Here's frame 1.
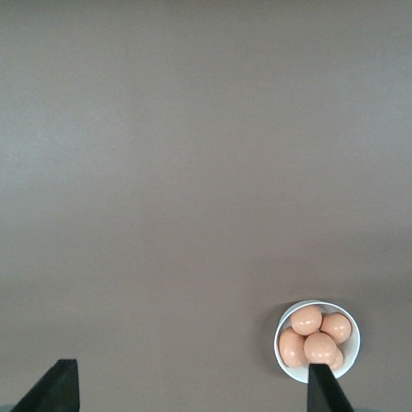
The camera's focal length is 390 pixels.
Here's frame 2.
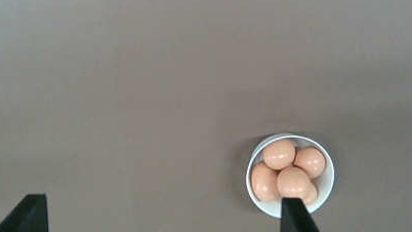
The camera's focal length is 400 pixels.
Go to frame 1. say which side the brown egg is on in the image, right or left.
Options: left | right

right

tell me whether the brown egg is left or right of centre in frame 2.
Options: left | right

right

